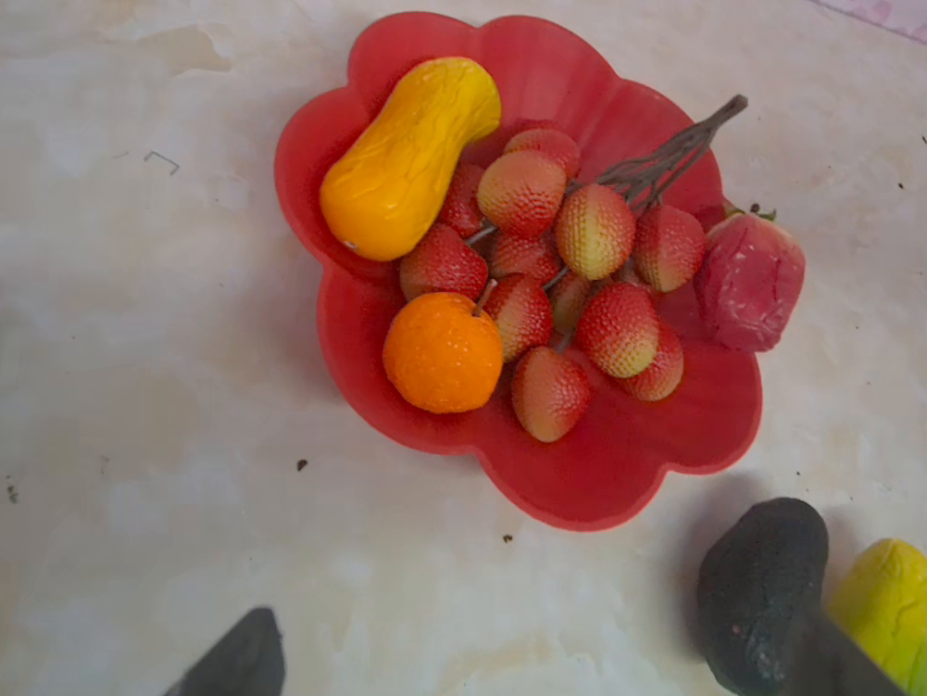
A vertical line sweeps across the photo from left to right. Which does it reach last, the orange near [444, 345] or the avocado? the avocado
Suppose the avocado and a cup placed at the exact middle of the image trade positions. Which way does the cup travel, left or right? right
